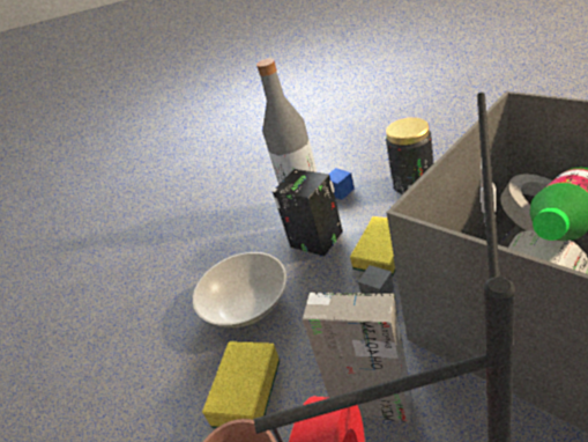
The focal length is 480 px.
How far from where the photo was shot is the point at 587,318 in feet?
1.403

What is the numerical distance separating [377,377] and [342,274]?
0.265 metres

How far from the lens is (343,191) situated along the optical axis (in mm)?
932

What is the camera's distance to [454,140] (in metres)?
1.006

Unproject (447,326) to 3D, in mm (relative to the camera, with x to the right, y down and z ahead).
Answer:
(181, 124, 579)

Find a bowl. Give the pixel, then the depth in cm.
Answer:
(239, 289), 80.7 cm

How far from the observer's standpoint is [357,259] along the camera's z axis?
0.763 metres

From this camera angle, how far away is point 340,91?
4.367ft

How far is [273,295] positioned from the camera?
0.773 m

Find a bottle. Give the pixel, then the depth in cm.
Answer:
[568,205], 48.7 cm

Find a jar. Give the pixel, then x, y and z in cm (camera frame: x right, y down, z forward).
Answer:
(408,152), at (19.8, -11.9, 83.0)

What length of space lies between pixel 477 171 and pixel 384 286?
207mm

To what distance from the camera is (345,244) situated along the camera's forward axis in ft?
2.744

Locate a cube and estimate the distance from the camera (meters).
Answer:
(342, 183), 0.921 meters

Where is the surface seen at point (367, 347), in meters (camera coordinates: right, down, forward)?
(0.076, 0.128, 0.501)

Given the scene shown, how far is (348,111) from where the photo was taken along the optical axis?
122.6 cm
